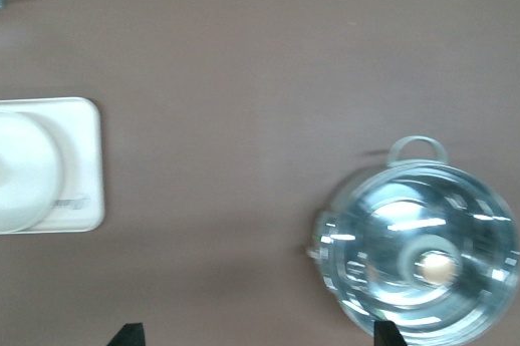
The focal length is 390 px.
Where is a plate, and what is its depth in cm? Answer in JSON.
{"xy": [12, 182], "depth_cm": 63.8}
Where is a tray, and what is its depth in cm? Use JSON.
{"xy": [80, 208], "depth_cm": 63.7}
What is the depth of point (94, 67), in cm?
63.1
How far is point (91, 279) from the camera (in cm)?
64.6
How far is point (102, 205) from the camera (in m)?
0.638
